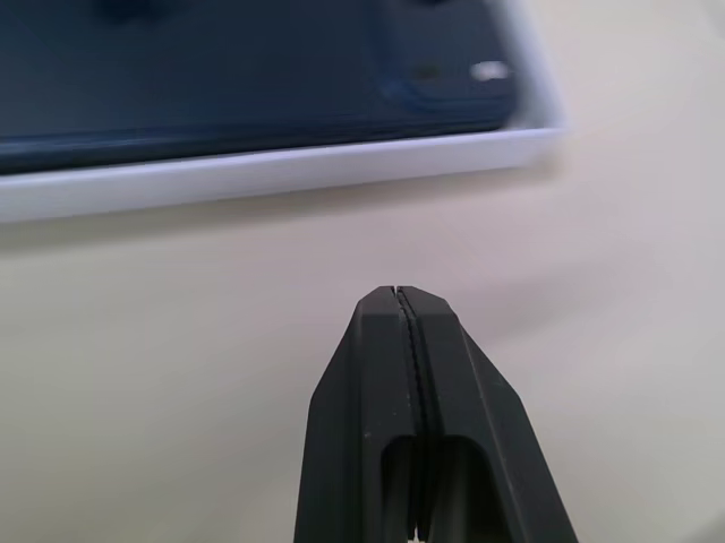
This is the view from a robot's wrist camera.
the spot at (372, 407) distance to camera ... 2.4 inches
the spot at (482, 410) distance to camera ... 2.4 inches
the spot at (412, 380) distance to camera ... 2.6 inches
